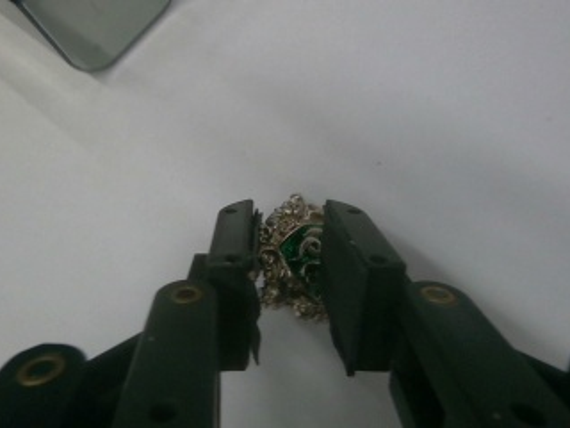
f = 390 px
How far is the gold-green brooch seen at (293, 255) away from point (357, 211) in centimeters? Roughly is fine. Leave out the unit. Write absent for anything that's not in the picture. 2
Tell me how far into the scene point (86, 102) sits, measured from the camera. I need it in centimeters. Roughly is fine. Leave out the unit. 16
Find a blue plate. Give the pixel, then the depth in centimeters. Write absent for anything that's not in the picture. absent
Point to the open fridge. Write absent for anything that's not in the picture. absent
